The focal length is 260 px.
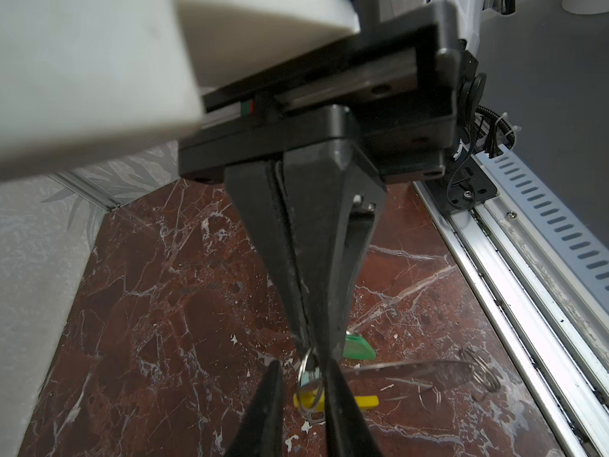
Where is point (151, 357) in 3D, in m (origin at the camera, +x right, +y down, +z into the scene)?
(-0.241, 0.189, 0.403)

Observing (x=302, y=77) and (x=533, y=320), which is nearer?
(x=302, y=77)

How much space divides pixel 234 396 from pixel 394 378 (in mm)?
200

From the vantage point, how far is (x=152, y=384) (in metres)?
0.379

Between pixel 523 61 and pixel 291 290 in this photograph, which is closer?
pixel 291 290

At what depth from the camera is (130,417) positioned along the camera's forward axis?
36.6 centimetres

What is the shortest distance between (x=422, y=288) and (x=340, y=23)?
11.93 inches

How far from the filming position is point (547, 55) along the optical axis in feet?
1.340

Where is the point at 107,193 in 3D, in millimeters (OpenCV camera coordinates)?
(-552, -92, 716)

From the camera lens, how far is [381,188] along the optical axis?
0.376 ft

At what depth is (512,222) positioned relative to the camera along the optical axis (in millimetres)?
307

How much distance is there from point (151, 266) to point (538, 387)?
592 mm

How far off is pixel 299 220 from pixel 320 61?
0.144 feet

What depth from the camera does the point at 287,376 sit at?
12.45 inches

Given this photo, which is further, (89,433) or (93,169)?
(93,169)

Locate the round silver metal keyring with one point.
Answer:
(301, 371)

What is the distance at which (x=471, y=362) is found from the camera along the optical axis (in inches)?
10.23

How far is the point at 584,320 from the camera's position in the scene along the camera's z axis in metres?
0.244
